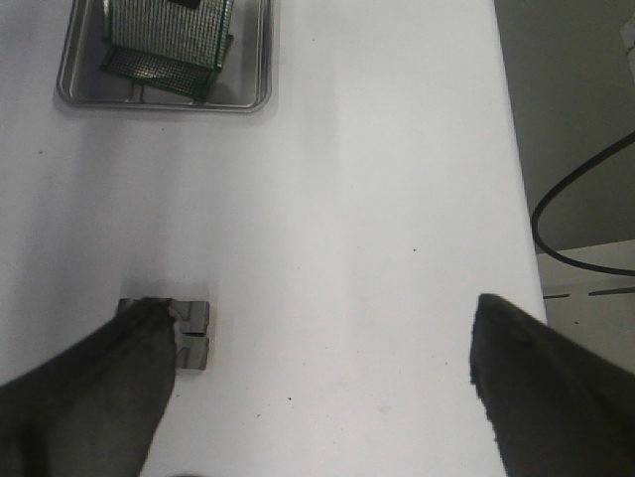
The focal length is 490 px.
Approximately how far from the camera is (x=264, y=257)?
12.29 inches

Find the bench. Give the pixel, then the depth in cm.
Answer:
(377,199), 33.0 cm

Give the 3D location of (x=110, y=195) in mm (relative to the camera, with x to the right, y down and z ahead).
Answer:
(-135, -14, 318)

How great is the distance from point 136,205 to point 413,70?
22.1cm

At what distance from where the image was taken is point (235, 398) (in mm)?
284

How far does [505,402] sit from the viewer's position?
97 millimetres

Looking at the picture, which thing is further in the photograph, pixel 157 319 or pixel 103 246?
pixel 103 246

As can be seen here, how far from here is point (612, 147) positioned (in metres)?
0.334

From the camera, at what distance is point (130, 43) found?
0.352 m

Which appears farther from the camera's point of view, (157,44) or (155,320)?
(157,44)

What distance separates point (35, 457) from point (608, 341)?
2.283ft

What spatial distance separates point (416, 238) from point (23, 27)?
0.319 metres

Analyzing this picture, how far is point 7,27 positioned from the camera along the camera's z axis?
354 mm

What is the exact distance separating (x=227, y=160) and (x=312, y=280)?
10.1 centimetres

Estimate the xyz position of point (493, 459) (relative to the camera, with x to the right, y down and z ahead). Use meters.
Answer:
(0.101, 0.140, 0.283)

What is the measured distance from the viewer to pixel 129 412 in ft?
0.293

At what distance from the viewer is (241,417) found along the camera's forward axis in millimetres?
281

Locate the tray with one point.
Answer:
(69, 83)
